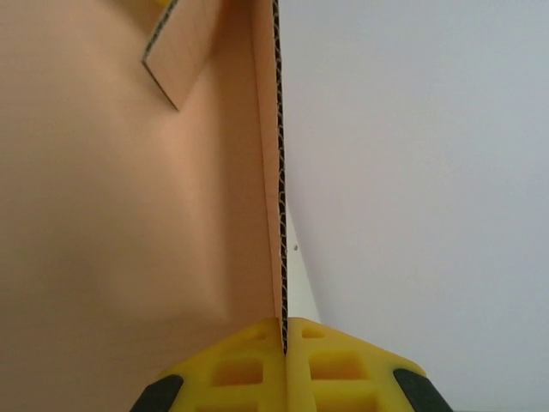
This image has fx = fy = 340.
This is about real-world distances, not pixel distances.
distance between the spot at (x=512, y=279) and the spot at (x=328, y=39): 381 mm
depth of the spot at (x=346, y=176): 452 mm
measured depth of the spot at (x=512, y=279): 424 mm
closer to viewer the spot at (x=338, y=252) vs the spot at (x=445, y=92): the spot at (x=445, y=92)
depth to the spot at (x=328, y=39): 405 mm
